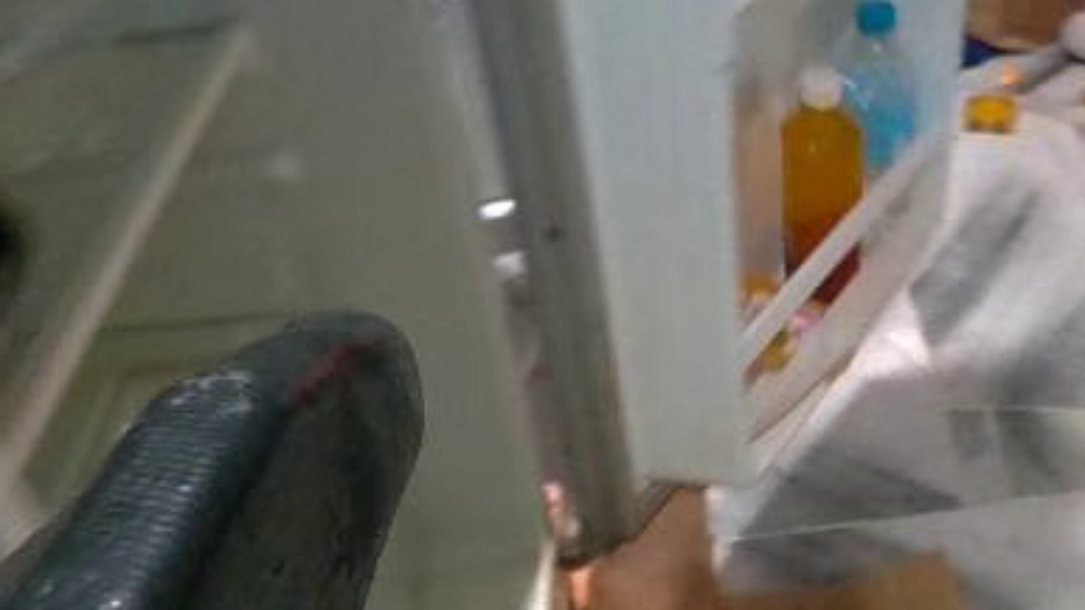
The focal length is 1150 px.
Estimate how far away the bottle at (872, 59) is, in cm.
90.4
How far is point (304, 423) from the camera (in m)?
0.076
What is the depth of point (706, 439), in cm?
75.5
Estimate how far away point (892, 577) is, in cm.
99.0
